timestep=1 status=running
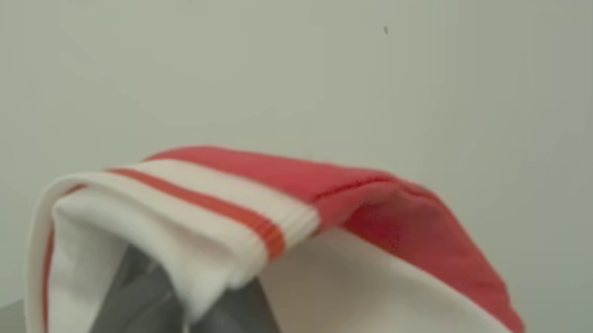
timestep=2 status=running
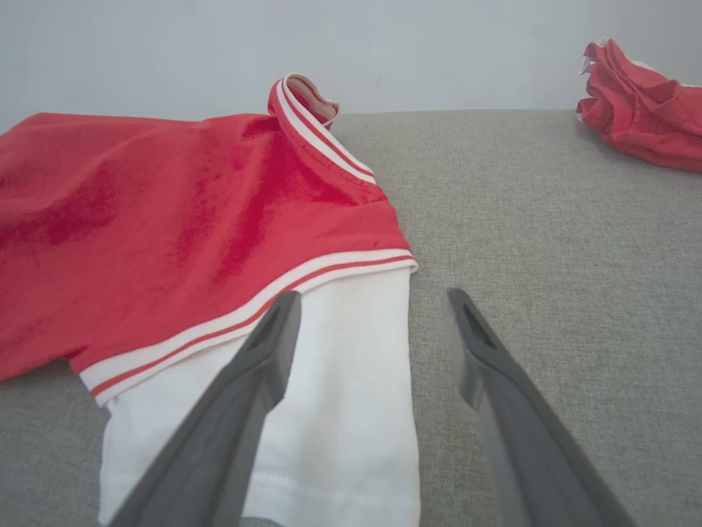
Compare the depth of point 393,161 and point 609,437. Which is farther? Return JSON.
{"value": "point 393,161"}
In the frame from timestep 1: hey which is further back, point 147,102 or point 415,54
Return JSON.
{"value": "point 147,102"}
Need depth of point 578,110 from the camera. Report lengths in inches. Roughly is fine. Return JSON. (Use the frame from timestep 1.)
{"value_in": 17}
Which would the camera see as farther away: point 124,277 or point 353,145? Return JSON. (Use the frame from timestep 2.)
{"value": "point 353,145"}
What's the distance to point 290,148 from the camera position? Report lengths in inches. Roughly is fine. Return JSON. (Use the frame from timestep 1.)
{"value_in": 21}
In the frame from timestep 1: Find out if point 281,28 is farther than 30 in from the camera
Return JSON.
{"value": false}
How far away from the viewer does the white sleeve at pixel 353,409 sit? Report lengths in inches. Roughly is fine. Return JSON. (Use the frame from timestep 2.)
{"value_in": 5}
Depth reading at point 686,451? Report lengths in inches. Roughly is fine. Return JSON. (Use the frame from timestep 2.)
{"value_in": 4}
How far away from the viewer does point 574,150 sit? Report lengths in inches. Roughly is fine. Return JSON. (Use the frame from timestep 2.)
{"value_in": 10}
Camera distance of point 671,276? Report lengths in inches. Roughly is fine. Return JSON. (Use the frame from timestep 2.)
{"value_in": 6}
